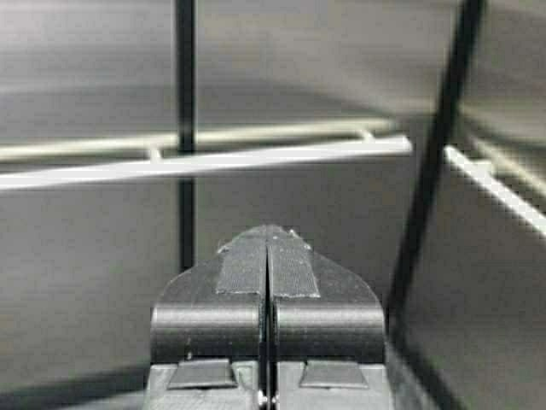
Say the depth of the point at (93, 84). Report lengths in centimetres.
99.6 cm
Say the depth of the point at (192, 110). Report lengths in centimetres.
108.7 cm
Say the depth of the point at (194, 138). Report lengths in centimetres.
111.9 cm
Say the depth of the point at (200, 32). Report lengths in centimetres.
101.7 cm
